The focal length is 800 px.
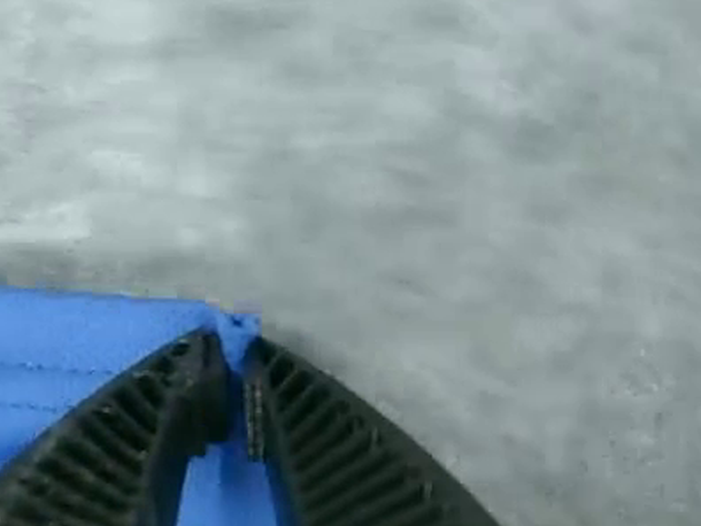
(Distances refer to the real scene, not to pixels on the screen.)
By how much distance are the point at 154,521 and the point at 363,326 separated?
0.175 feet

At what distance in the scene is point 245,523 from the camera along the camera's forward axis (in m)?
0.133

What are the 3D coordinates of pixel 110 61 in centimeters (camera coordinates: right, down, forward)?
(-3.9, -3.3, 12.7)

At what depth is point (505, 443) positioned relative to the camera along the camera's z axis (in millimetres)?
147

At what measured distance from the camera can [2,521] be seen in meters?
0.086

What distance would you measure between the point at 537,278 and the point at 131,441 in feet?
0.248

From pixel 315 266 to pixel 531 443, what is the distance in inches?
1.98

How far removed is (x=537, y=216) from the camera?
143mm

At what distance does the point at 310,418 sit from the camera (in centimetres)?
11.0

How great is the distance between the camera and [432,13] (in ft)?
0.443

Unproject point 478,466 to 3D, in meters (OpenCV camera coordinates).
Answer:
(0.023, 0.036, 0.146)

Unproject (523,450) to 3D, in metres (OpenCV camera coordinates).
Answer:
(0.030, 0.033, 0.147)

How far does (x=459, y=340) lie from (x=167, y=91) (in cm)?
6.6

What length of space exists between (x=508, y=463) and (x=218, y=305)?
5.9cm

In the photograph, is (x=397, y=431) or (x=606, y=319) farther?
(x=606, y=319)

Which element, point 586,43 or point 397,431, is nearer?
point 397,431

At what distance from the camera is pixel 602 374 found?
0.148 m

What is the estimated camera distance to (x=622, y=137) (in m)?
0.143

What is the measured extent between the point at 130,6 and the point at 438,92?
53mm

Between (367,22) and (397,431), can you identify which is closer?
(397,431)

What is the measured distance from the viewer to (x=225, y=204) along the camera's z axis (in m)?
0.133
